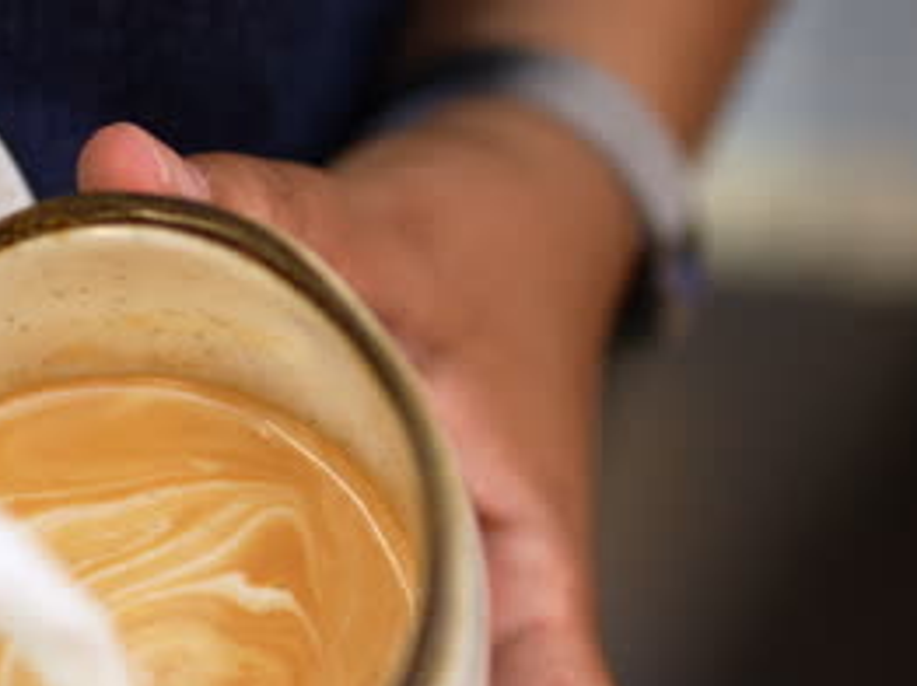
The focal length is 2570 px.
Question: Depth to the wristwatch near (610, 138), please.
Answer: Roughly 50.9 cm from the viewpoint.

